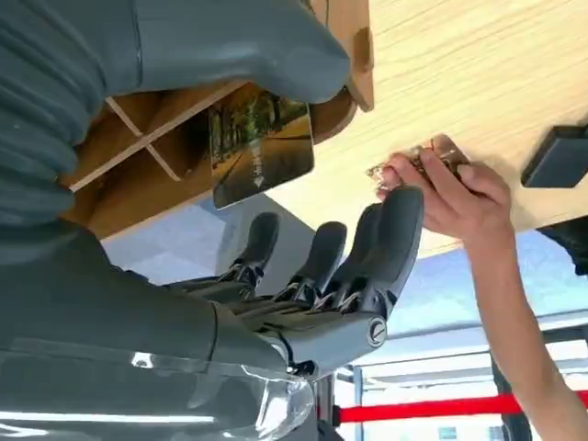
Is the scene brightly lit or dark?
The scene is brightly lit.
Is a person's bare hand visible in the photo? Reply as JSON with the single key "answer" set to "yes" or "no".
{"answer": "yes"}
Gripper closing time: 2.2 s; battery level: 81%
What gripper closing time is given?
The gripper closing time is 2.2 s.
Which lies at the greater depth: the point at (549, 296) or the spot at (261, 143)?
The point at (549, 296) is the more distant one.
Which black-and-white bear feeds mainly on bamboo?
The giant panda
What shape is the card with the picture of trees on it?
It is a rectangle with rounded corners.
